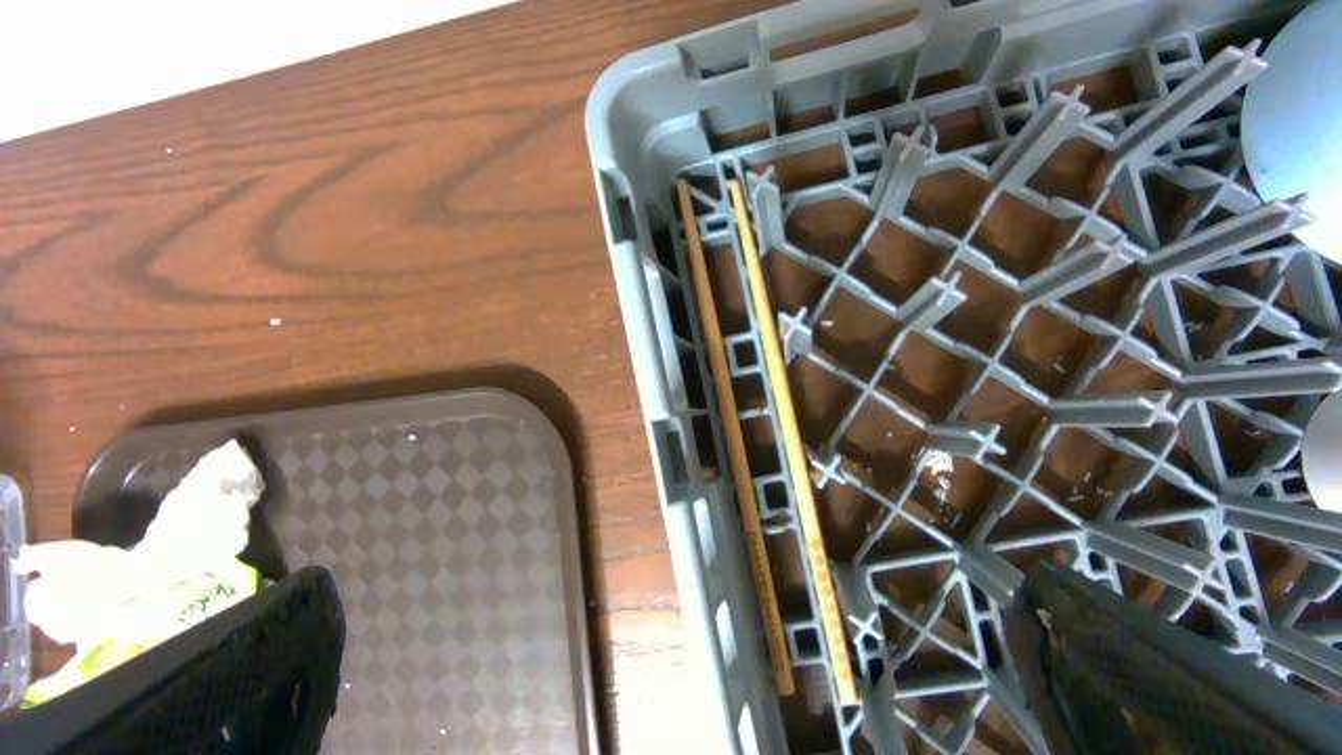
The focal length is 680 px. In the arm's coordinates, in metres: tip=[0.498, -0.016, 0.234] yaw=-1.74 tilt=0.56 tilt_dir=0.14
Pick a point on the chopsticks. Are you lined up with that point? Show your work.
Chopsticks: at (785, 420)
Spot straight below the gripper: (758, 502)
Offset right in the picture ≈ 0.013 m
Offset up in the picture ≈ 0.037 m
Picture right, in the arm's axes = (cos(yaw), sin(yaw)) = (cos(-1.74), sin(-1.74)) = (-0.168, -0.986)
Picture up, in the arm's axes = (-sin(yaw), cos(yaw)) = (0.986, -0.168)
Move = offset right × picture right + offset up × picture up = 0.013 × (-0.168, -0.986) + 0.037 × (0.986, -0.168) = (0.034, -0.019) m
Goal = tip + move = (0.498, -0.016) + (0.034, -0.019) = (0.532, -0.035) m
Length of the move = √(0.034² + (-0.019)²) = 0.039 m
Lined up (within 0.02 m)? 0.039 ≥ 0.02, so no
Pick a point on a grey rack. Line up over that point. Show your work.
Grey rack: at (946, 315)
Spot straight below the gripper: (758, 502)
Offset right in the picture ≈ 0.087 m
Offset up in the picture ≈ 0.086 m
Picture right, in the arm's axes = (cos(yaw), sin(yaw)) = (cos(-1.74), sin(-1.74)) = (-0.168, -0.986)
Picture up, in the arm's axes = (-sin(yaw), cos(yaw)) = (0.986, -0.168)
Move = offset right × picture right + offset up × picture up = 0.087 × (-0.168, -0.986) + 0.086 × (0.986, -0.168) = (0.070, -0.100) m
Goal = tip + move = (0.498, -0.016) + (0.070, -0.100) = (0.568, -0.116) m
Length of the move = √(0.070² + (-0.100)²) = 0.122 m
Lined up before the move (within 0.02 m)? 0.122 ≥ 0.02, so no
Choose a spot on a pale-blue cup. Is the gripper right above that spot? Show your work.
Pale-blue cup: at (1296, 105)
Spot straight below the gripper: (758, 502)
Offset right in the picture ≈ 0.191 m
Offset up in the picture ≈ 0.143 m
Picture right, in the arm's axes = (cos(yaw), sin(yaw)) = (cos(-1.74), sin(-1.74)) = (-0.168, -0.986)
Picture up, in the arm's axes = (-sin(yaw), cos(yaw)) = (0.986, -0.168)
Move = offset right × picture right + offset up × picture up = 0.191 × (-0.168, -0.986) + 0.143 × (0.986, -0.168) = (0.109, -0.212) m
Goal = tip + move = (0.498, -0.016) + (0.109, -0.212) = (0.607, -0.228) m
Length of the move = √(0.109² + (-0.212)²) = 0.238 m
Lined up (within 0.02 m)? 0.238 ≥ 0.02, so no
